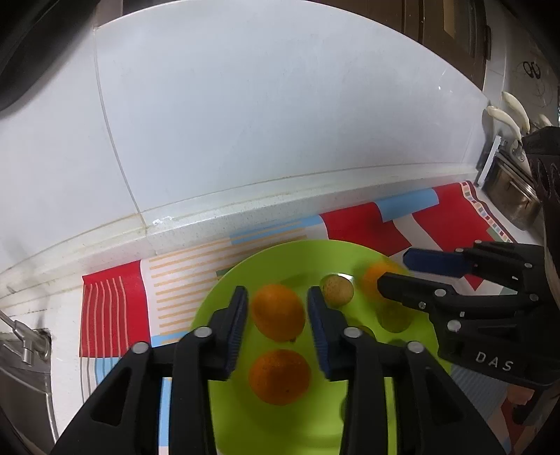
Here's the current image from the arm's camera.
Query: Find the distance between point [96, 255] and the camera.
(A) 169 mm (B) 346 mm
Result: (A)
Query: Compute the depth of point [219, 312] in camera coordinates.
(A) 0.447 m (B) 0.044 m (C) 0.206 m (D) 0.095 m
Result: (D)
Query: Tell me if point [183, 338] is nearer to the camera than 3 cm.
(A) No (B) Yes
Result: (A)
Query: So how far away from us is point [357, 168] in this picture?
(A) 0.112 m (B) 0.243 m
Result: (B)
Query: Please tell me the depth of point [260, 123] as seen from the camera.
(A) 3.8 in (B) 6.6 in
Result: (B)
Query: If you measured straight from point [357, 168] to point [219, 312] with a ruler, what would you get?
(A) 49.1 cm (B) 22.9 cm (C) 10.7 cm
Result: (B)
